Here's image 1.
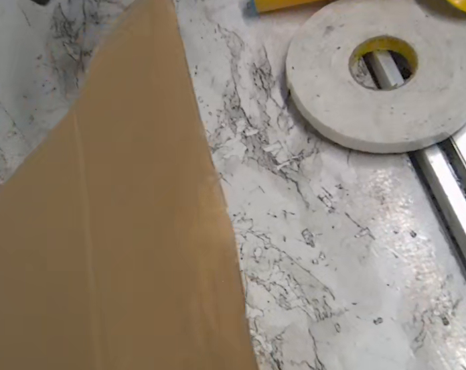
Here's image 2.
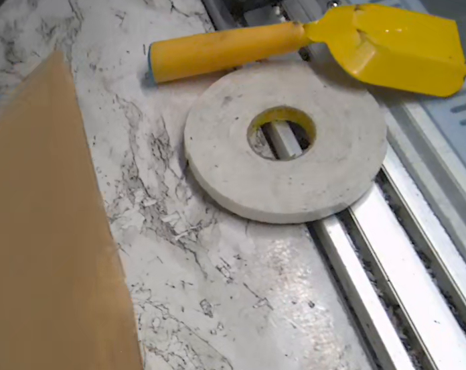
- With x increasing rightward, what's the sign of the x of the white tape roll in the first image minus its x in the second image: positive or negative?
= positive
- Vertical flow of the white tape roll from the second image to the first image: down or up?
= up
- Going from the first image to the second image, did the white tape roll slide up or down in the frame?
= down
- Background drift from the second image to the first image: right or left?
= right
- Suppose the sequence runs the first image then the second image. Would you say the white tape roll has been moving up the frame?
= no
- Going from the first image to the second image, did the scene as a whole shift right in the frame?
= no
